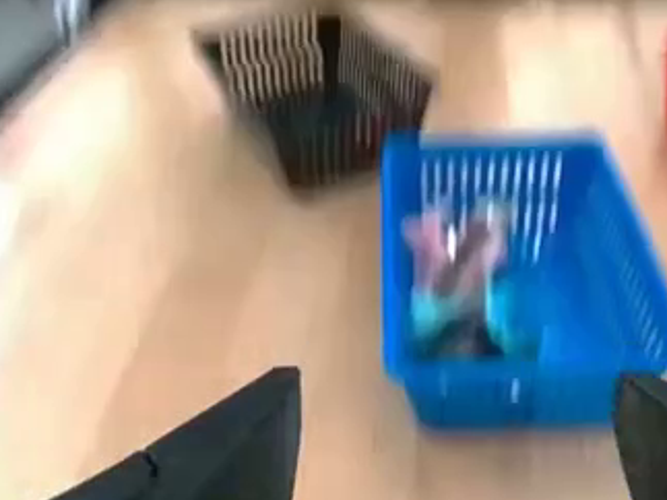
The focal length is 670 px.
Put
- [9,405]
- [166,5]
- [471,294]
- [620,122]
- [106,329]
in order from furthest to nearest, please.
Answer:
[166,5]
[620,122]
[106,329]
[9,405]
[471,294]

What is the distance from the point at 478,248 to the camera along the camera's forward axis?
29.8 centimetres

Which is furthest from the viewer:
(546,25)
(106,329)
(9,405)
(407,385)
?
(546,25)

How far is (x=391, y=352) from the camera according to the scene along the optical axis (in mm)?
238

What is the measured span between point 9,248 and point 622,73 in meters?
0.431

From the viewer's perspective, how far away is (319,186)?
412 millimetres

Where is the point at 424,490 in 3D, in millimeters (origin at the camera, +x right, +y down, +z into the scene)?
(36, 94, 255)

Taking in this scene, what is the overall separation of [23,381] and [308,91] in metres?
0.287

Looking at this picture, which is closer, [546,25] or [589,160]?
[589,160]

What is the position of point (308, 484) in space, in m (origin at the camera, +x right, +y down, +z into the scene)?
(-0.009, 0.093, 0.263)

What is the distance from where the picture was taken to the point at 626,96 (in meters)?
0.467

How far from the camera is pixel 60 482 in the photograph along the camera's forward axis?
0.277 metres

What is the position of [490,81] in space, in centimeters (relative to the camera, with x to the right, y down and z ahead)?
(11.8, -12.5, 49.8)

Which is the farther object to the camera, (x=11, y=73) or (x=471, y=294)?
(x=11, y=73)

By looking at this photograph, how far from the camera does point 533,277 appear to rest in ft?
1.107

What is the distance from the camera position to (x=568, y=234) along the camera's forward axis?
35.2 cm

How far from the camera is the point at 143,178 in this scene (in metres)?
0.443

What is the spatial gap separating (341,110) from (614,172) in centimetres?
22.3

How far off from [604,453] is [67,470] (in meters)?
0.219

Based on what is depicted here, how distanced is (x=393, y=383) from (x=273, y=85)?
28.4 centimetres

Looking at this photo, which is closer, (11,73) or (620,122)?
(620,122)

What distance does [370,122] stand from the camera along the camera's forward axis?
388 mm

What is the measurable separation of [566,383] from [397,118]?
20.9cm
